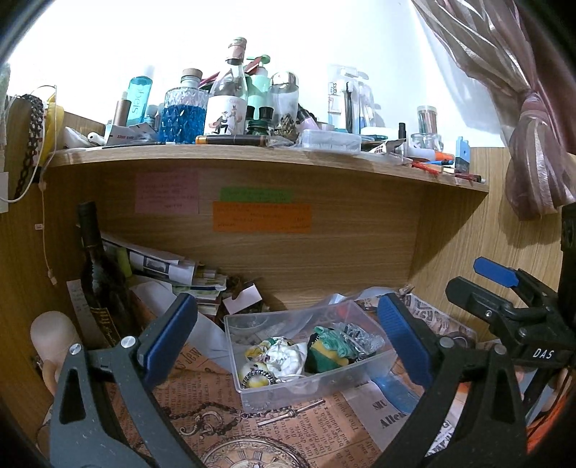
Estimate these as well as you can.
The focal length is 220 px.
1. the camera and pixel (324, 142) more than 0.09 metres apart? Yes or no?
yes
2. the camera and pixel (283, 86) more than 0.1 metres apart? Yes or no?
yes
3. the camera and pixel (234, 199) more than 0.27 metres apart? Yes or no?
yes
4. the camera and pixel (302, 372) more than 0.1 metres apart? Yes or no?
yes
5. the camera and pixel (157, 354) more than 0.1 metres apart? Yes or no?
no
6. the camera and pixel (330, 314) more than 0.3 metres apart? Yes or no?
yes
